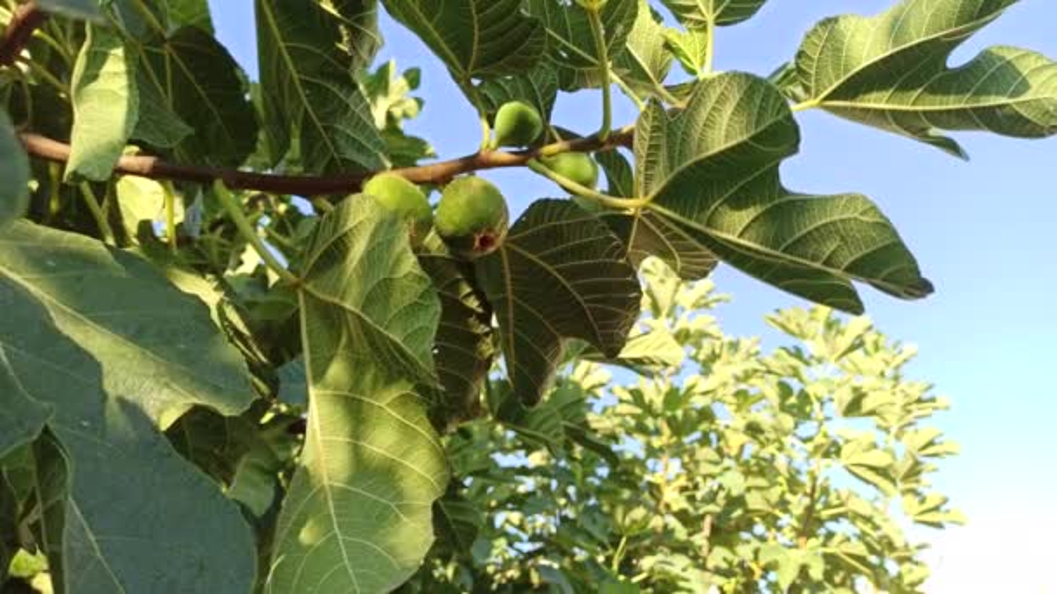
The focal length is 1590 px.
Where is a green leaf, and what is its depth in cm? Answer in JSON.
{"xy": [755, 205], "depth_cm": 78.5}
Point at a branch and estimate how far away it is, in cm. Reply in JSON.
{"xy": [322, 184], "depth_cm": 83.0}
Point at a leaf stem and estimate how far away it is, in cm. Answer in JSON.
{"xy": [586, 190], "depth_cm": 80.4}
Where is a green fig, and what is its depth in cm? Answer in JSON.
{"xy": [471, 217], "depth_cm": 76.7}
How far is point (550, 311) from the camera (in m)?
0.874
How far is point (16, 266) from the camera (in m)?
0.755
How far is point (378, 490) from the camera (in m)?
0.803
